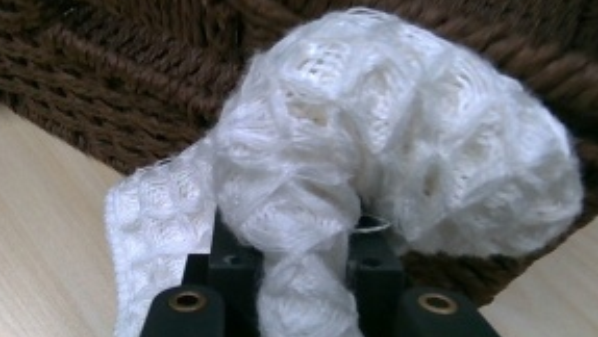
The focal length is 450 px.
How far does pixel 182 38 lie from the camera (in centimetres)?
11.6

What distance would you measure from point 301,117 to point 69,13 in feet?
0.379

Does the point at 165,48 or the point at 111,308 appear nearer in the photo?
the point at 165,48

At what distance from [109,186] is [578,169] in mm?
179

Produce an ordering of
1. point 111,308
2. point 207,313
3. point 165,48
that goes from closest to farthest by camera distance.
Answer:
1. point 207,313
2. point 165,48
3. point 111,308

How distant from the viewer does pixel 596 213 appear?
0.103 metres

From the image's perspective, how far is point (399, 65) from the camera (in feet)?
0.244

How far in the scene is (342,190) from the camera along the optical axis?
82mm

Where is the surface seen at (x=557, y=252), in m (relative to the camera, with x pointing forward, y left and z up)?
(0.201, -0.107, -0.036)

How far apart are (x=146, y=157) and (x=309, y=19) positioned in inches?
4.51

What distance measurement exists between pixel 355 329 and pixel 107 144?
15.2 centimetres

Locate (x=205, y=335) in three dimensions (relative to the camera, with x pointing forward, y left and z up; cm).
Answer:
(6.0, 1.3, -2.3)

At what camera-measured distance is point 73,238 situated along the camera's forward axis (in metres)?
0.181

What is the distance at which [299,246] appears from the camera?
78 mm

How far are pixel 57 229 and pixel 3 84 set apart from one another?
77 mm

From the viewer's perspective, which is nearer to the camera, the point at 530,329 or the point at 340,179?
the point at 340,179

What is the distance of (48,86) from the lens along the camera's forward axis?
0.593 feet

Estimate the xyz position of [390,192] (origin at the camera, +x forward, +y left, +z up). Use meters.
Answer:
(0.085, -0.016, -0.004)

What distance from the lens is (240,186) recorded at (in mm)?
83

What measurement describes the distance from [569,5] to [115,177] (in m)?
0.283

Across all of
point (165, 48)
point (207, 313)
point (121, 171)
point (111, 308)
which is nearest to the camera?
point (207, 313)

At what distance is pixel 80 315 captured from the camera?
16.3cm
